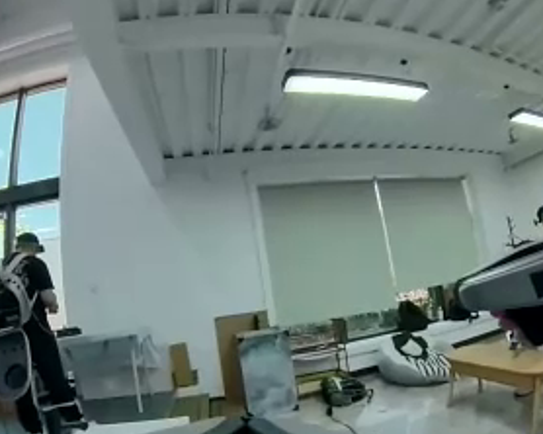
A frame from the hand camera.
In terms of depth, which comes first from the camera: the point at <487, 173> or the point at <208, 63>?
Answer:
That's the point at <208, 63>.
What is the depth value of the point at <145, 247> (m)?
Answer:
Around 3.12 meters.
What's the depth to the point at <331, 204> (m)?
Answer:
Around 3.87 meters.
Distance of the point at <122, 210> from the lens (m)?
Answer:
About 3.17 meters from the camera.
Distance from camera to the point at <153, 24>: does it exceed 0.8 meters? (yes/no)
Answer:
Yes
Give the depth of the point at <407, 88> relative to the camera. Give it in m.
Answer:
Close to 2.16 meters.
How far are the point at <145, 247> and the point at <407, 88> from each other (m)?
Answer:
Approximately 2.96 meters.
